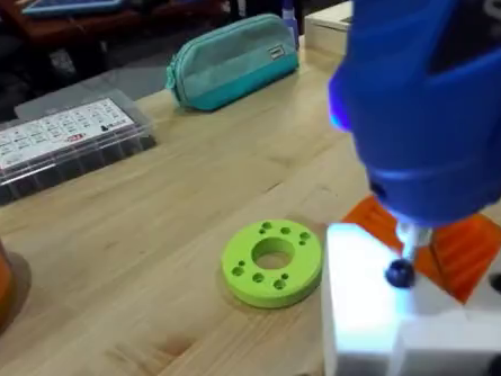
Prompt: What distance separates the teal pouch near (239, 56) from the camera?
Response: 63.5 centimetres

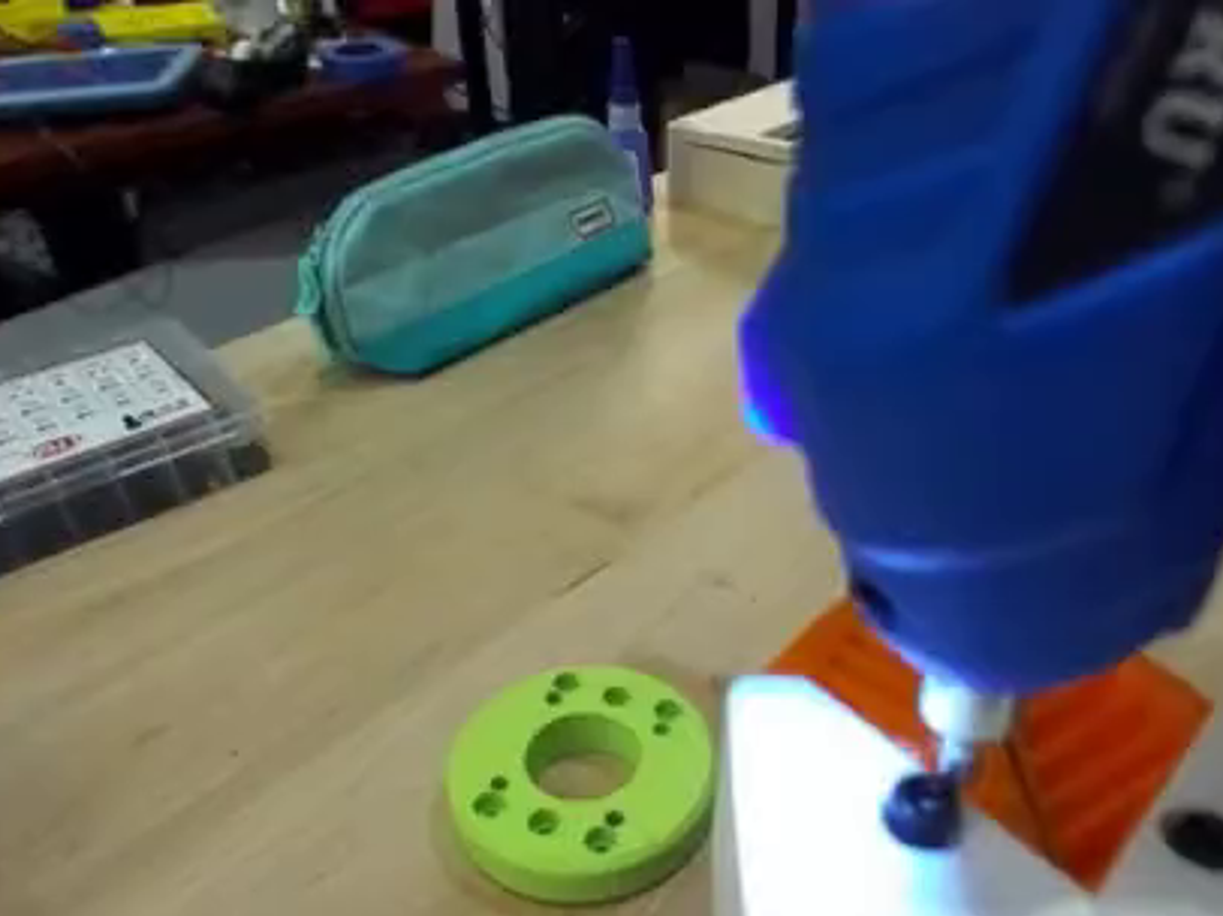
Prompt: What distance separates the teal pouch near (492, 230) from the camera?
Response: 63.5 centimetres

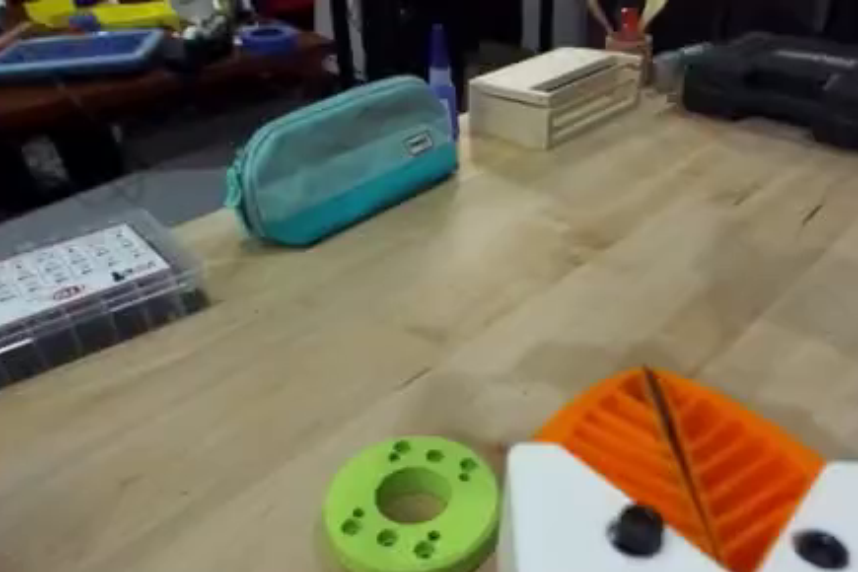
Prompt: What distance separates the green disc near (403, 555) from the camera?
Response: 33.3 centimetres

